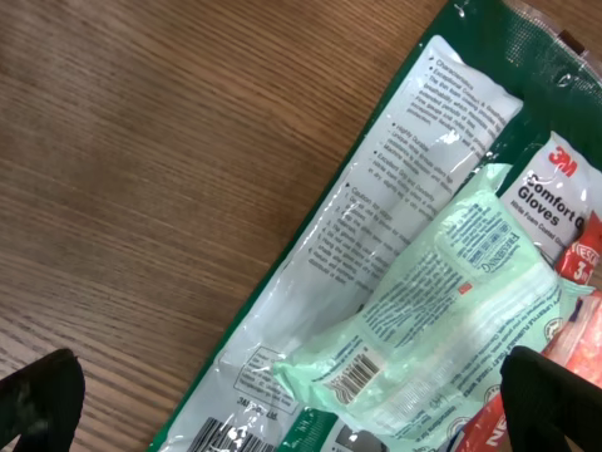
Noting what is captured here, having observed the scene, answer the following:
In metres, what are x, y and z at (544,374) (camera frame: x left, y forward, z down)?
(-0.048, 0.080, 0.029)

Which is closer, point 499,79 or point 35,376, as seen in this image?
point 35,376

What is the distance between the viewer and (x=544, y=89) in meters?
0.193

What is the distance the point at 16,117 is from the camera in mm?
171

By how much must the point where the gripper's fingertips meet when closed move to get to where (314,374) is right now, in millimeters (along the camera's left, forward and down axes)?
(-7, 65, 25)

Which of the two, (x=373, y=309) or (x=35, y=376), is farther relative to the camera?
(x=373, y=309)

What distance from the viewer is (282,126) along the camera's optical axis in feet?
0.617

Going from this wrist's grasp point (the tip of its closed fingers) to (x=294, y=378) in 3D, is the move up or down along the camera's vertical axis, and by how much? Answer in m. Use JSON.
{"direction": "down", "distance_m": 0.028}

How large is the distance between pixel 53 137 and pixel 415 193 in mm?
161

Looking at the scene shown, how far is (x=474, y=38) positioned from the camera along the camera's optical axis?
188 mm

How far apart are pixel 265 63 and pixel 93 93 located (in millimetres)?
76

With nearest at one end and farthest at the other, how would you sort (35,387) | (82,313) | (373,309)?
1. (35,387)
2. (373,309)
3. (82,313)

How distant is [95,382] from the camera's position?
0.186 meters

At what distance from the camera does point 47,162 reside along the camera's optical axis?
0.573 feet

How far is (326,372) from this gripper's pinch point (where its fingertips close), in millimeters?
69

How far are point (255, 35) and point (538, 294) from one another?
16.3cm

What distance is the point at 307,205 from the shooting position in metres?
0.193

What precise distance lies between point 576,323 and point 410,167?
109 mm

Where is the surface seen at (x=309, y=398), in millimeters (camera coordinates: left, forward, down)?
(-3, 167, 71)

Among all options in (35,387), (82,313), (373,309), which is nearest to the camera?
(35,387)

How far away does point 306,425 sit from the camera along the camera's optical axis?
18.8 cm

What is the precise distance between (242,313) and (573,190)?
16.7 cm

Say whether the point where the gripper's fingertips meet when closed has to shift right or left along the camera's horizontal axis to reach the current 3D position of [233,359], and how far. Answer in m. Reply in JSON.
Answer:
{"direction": "left", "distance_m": 0.027}

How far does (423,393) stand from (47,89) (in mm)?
201

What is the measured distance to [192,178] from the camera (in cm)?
18.4

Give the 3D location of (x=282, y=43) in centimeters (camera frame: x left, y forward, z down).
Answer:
(0.8, 18.5, -8.3)
